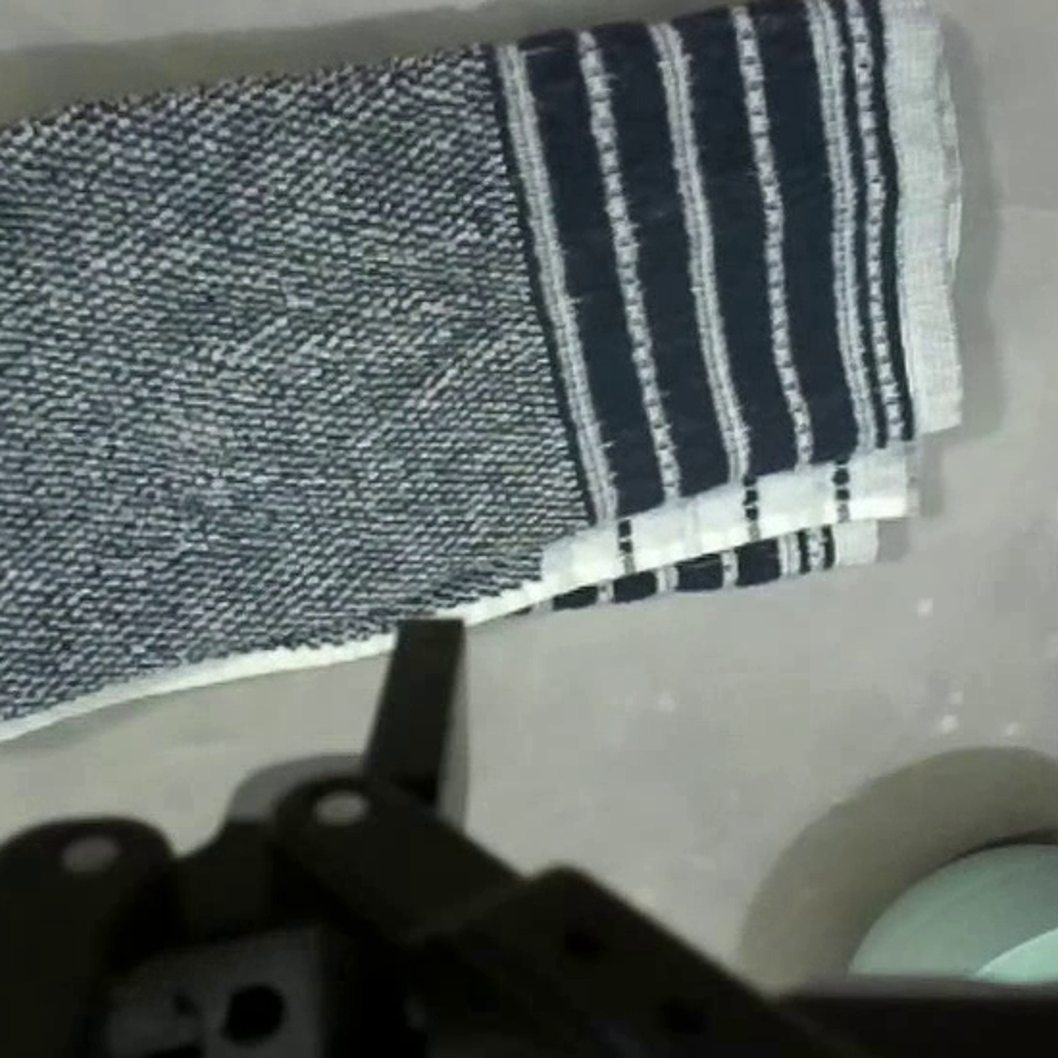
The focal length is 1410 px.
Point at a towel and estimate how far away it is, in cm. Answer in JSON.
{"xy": [110, 395], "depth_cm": 33.1}
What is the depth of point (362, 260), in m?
0.335
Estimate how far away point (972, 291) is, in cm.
42.7
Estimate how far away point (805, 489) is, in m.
0.413
